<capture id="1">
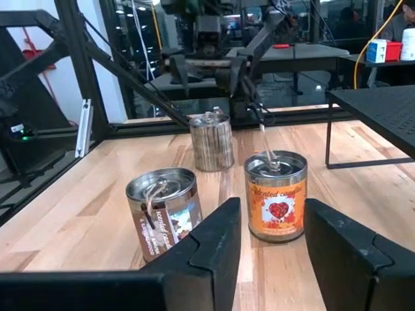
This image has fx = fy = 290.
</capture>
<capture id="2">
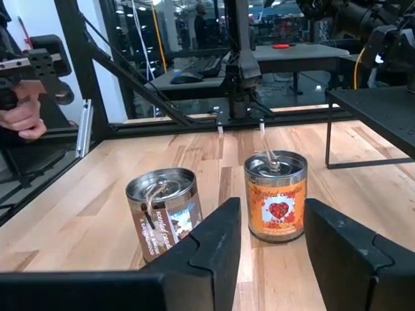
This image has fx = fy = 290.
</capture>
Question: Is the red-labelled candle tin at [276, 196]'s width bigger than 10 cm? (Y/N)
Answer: N

